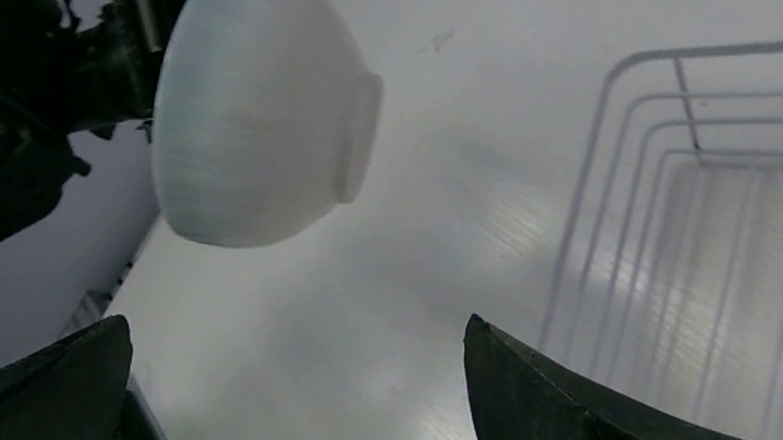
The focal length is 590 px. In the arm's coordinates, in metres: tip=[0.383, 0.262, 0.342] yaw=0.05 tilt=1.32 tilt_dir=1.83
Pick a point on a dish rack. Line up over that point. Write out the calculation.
Dish rack: at (665, 307)
Spot straight below the gripper: (625, 428)
Error right in the image ≈ 0.038 m
Error up in the image ≈ 0.075 m
Image right, in the arm's axes = (cos(yaw), sin(yaw)) = (cos(0.05), sin(0.05)) = (0.999, 0.050)
Image up, in the arm's axes = (-sin(yaw), cos(yaw)) = (-0.050, 0.999)
Move = error right × image right + error up × image up = 0.038 × (0.999, 0.050) + 0.075 × (-0.050, 0.999) = (0.034, 0.077) m
Goal = tip + move = (0.383, 0.262) + (0.034, 0.077) = (0.417, 0.339) m
Length of the move = √(0.034² + 0.077²) = 0.084 m
Lined up to begin with (within 0.02 m)? 0.084 ≥ 0.02, so no
